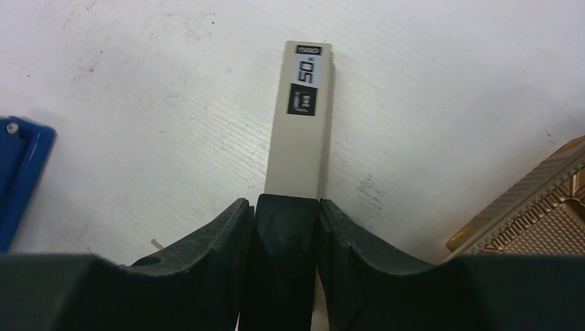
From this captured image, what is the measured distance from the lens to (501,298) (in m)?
0.031

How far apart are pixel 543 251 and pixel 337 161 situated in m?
0.118

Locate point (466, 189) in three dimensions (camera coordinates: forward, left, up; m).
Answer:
(0.170, -0.097, -0.013)

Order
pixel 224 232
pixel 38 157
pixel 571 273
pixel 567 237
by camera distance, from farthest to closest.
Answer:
pixel 38 157, pixel 567 237, pixel 224 232, pixel 571 273

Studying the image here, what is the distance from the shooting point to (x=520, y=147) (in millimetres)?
169

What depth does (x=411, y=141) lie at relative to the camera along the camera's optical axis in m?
0.175

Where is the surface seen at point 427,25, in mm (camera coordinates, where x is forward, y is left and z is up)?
(180, -80, 83)

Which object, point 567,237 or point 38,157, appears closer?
point 567,237

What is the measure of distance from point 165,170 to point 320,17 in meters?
0.133

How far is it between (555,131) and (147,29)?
0.252m

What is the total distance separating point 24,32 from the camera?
7.95 inches

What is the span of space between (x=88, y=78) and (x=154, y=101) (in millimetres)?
49

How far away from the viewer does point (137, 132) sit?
18.9 cm

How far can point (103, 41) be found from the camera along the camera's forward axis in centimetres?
19.6

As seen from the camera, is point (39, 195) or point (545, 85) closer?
point (545, 85)

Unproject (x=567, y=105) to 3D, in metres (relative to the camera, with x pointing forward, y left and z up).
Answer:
(0.169, -0.153, 0.033)

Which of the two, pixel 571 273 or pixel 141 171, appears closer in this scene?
pixel 571 273

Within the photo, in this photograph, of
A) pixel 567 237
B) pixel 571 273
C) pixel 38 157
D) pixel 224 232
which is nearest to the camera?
pixel 571 273

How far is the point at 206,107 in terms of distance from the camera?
0.187 m

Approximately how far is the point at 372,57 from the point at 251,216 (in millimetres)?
119

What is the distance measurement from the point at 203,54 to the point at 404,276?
0.185 meters

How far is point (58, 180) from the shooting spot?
191mm

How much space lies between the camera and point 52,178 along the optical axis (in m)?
0.191
